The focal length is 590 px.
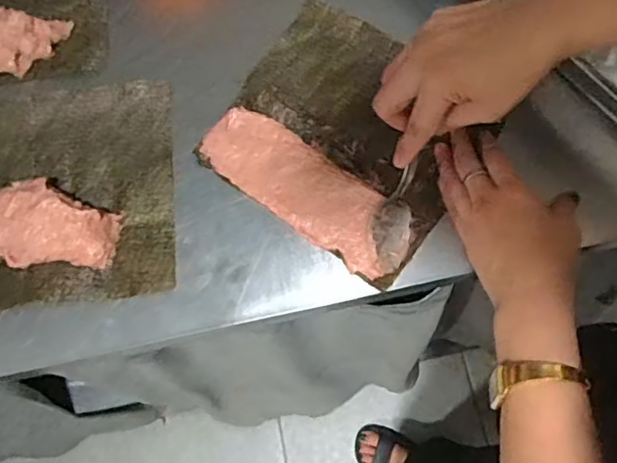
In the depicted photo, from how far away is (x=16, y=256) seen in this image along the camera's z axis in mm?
473

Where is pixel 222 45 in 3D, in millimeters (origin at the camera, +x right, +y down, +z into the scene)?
(-78, -168, 534)

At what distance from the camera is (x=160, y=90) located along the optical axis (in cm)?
51.8

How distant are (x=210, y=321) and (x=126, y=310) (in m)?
0.065

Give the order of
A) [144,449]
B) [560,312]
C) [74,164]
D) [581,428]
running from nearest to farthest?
[581,428] < [560,312] < [74,164] < [144,449]

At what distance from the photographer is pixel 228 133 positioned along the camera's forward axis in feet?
1.616

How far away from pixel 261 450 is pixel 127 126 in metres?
0.895

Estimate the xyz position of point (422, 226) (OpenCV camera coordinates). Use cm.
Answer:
(9.0, -0.4, 46.1)

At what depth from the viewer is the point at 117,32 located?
541mm

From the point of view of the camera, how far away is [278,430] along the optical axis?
1234mm

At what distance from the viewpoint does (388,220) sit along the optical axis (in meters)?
0.437

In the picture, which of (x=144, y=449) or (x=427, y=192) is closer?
(x=427, y=192)

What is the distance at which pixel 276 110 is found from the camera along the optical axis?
50.1 cm

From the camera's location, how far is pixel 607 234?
0.475 meters

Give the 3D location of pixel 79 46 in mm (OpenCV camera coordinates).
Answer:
(-204, -166, 537)

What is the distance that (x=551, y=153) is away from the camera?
48.5 cm

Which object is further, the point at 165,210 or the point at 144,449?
the point at 144,449

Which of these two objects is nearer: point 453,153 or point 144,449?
point 453,153

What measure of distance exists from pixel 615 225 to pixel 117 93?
433mm

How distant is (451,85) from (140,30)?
326mm

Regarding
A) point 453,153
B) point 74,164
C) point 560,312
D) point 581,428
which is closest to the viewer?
point 581,428

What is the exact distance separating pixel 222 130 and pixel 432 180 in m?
0.178

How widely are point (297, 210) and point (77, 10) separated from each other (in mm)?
291
